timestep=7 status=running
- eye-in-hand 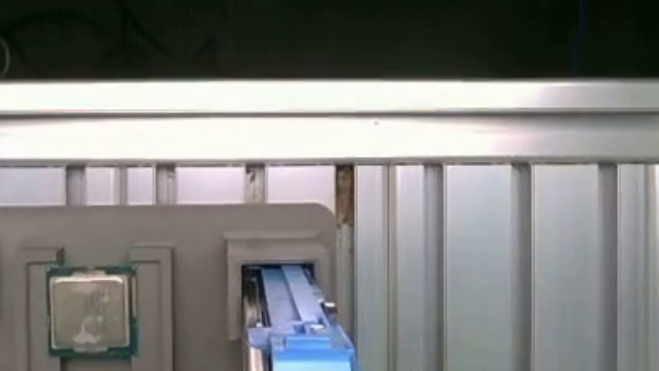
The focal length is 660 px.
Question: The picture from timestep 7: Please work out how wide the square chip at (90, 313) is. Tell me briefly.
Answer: The square chip at (90, 313): about 36 millimetres.

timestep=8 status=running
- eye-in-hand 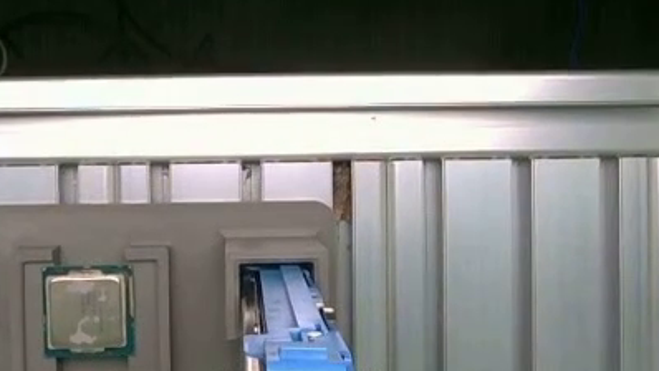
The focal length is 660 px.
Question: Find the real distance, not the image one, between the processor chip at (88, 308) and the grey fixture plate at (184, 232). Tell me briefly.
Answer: Around 50 millimetres, point to point.

